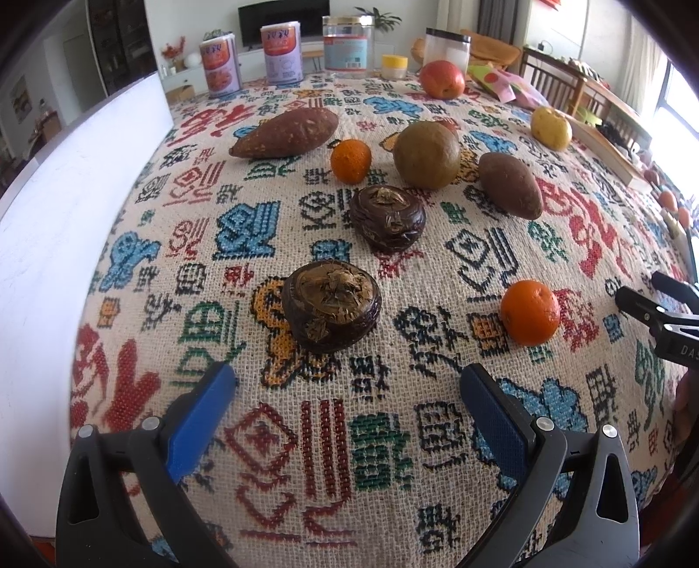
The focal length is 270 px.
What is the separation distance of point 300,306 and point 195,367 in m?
0.06

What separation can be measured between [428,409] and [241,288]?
11.0cm

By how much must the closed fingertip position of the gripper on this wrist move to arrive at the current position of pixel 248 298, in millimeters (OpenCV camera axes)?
(-50, -30, 3)

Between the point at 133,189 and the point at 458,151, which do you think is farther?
the point at 133,189

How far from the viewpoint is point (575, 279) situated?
13.9cm

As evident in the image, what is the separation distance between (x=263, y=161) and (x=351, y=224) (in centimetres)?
11.3

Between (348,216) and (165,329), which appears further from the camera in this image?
(348,216)

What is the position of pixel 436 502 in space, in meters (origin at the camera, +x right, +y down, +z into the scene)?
(0.037, 0.087, 0.080)

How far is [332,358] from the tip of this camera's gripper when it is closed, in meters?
0.02

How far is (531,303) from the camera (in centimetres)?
10.4

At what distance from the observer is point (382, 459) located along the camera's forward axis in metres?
0.09

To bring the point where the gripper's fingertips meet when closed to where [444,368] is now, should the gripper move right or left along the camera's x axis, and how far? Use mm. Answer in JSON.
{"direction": "right", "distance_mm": 45}

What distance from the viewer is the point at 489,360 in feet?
0.37

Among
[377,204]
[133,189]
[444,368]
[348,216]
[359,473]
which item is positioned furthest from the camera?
[133,189]

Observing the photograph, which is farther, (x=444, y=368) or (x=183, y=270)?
(x=183, y=270)

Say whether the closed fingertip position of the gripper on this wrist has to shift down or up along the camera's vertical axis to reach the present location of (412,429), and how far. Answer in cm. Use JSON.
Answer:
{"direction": "down", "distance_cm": 2.3}

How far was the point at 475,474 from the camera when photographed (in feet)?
0.28

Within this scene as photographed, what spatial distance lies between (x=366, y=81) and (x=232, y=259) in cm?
40.7

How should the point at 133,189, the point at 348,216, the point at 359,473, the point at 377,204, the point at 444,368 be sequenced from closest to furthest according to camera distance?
1. the point at 359,473
2. the point at 444,368
3. the point at 377,204
4. the point at 348,216
5. the point at 133,189

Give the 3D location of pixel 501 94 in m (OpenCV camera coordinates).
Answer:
(0.276, -0.345, 0.324)

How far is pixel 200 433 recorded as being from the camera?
71mm

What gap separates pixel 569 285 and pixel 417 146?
0.453 feet

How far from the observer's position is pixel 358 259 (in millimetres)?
143

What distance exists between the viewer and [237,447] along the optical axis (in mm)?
94

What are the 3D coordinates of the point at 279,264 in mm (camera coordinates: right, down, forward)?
(-36, -14, 144)

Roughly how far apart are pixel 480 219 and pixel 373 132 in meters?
0.14

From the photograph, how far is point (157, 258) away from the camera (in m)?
0.15
